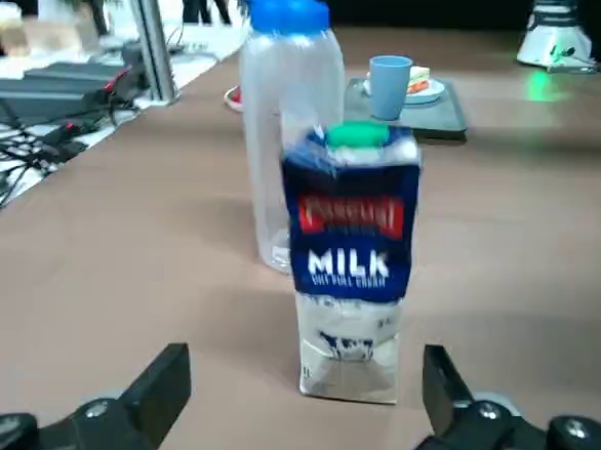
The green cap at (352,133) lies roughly 0.125 m from the fingertips.
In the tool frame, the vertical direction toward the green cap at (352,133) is up.
